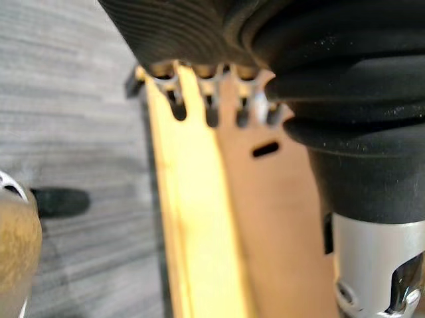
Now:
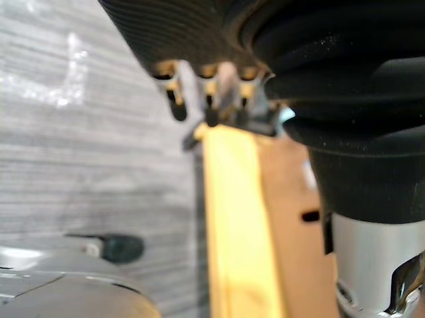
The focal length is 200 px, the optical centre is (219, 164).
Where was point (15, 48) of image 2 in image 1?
out of view
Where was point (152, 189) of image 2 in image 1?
[93, 139]
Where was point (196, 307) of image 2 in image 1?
[155, 252]
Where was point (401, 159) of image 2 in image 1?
on the gripper
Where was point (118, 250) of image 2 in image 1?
[57, 203]
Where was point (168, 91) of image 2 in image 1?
on the gripper
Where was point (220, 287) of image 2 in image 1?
[170, 225]
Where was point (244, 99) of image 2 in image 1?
on the gripper
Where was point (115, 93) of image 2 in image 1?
[31, 22]
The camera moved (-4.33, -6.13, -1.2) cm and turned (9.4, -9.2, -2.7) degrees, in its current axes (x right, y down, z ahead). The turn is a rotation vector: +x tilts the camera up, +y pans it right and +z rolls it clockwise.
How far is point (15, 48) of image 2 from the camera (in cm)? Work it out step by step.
Match in image 1: out of view, so can't triangulate
Estimated depth ≈ 51.5 cm
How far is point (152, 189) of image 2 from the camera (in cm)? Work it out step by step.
Match in image 1: (93, 139)
Lens distortion: small
Without the rotation = (93, 139) rotated by (-9.4, 9.2, 2.7) degrees = (135, 168)
Shift in y = 168 - 189 = -21 px
Pixels from centre = 168 - 164 = 4 px
Depth = (focal length × move down - pixels from centre × move ahead) / shift = (200 × (-6.13) - 4 × (-1.2)) / (-21) = (-1226 - (-4.8)) / (-21) = -1221.2 / (-21) = 58.2 cm
